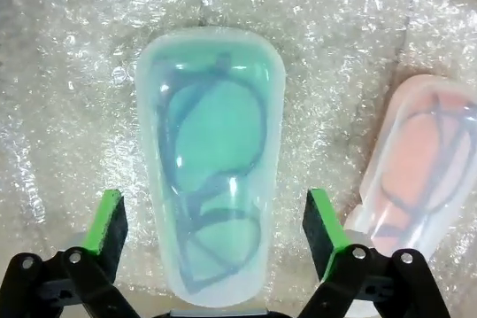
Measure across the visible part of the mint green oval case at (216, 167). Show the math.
Physical size ≈ 6.5 cm
Endpoints: (146, 167), (277, 167)
Size in the image = 277 - 146 = 131 px
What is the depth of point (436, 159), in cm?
13.7
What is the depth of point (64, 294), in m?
0.08
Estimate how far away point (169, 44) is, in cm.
12.7
